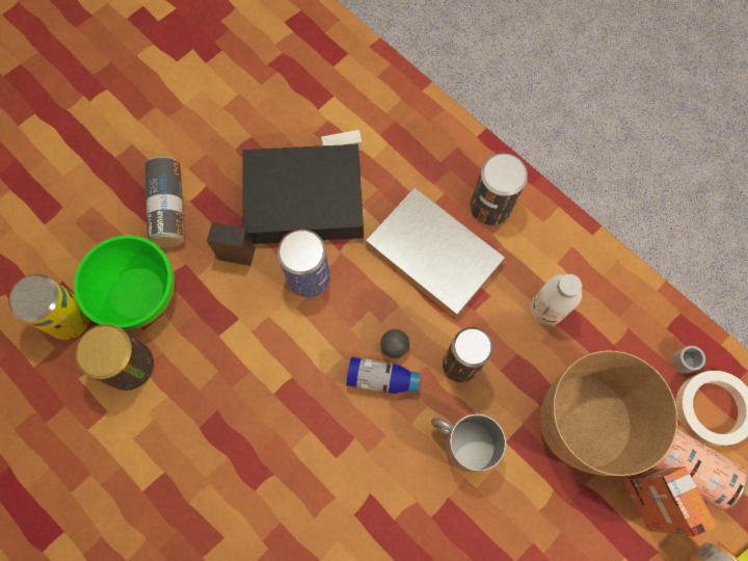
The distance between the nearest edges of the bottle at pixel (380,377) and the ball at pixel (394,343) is 8 millimeters.
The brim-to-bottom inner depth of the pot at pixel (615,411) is 129 millimeters.
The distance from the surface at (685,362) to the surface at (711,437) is 114 millimeters.
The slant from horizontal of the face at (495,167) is 0 deg.
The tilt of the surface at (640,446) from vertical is 8 deg.
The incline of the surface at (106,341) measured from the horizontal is 0 deg.
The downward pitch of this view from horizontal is 73 deg.
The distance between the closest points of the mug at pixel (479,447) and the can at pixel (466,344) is 54 millimeters.
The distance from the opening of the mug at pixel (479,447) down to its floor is 78 millimeters.
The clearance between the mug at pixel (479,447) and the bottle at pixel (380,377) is 45 millimeters.
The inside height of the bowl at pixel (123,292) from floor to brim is 63 millimeters.
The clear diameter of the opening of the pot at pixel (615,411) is 154 millimeters.
